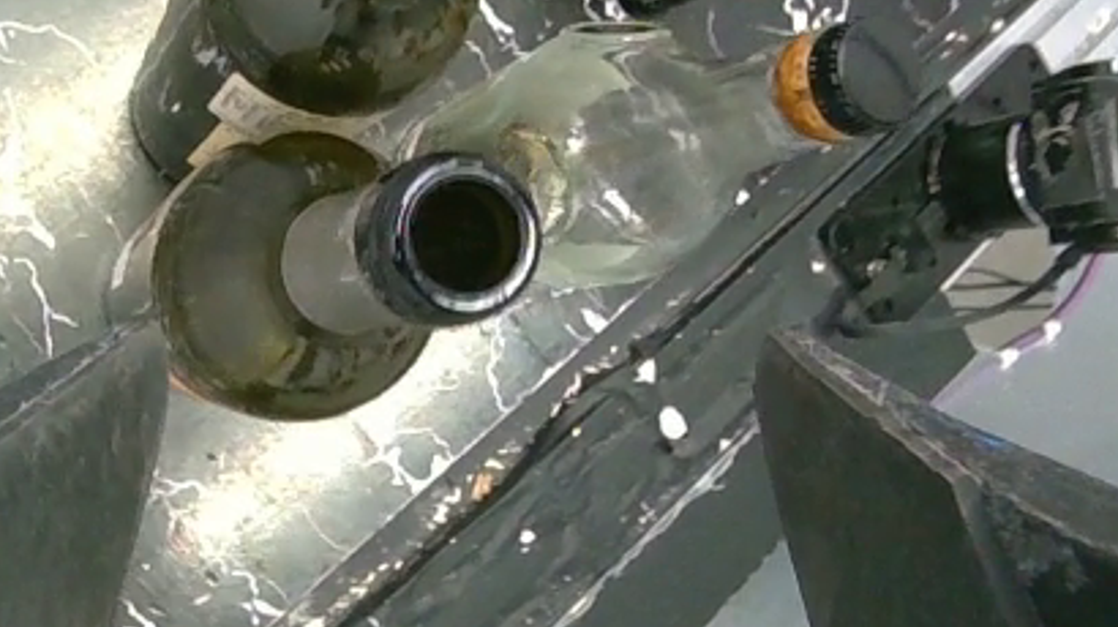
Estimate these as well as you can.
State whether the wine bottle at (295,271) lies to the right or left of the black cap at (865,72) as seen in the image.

Left.

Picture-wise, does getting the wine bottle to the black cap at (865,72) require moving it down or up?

Up.

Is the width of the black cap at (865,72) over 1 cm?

Yes.

